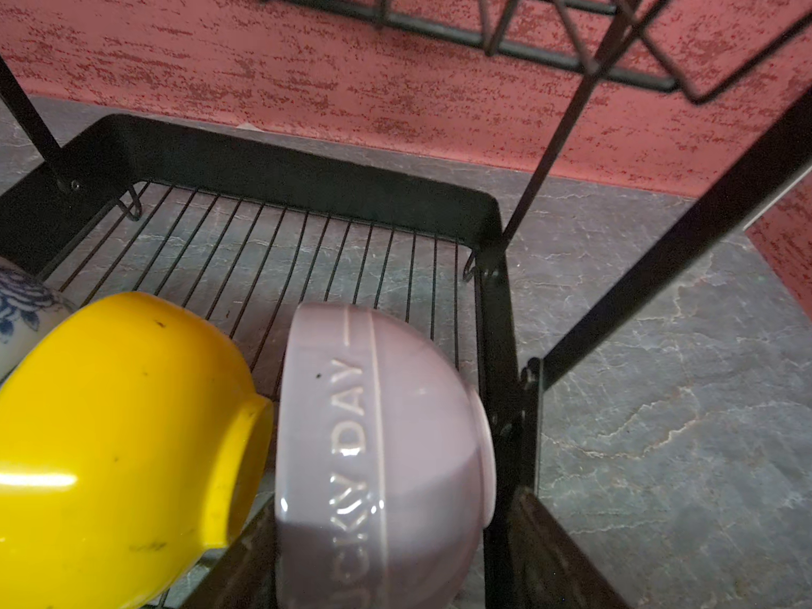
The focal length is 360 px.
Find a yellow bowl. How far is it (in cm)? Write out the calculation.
Position in the image: (108, 474)
Edges: (12, 373), (165, 587)
Apparent size = sqrt((165 - 12)^2 + (587 - 373)^2) = 263 px
Actual size: about 7.5 cm
Distance = focal length * actual size / apparent size = 360 * 7.5 / 263 = 10.3 cm
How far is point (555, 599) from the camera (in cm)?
6.2
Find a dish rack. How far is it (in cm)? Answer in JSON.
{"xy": [204, 218], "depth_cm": 29.0}
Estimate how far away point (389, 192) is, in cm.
27.1
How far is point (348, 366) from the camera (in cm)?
8.8
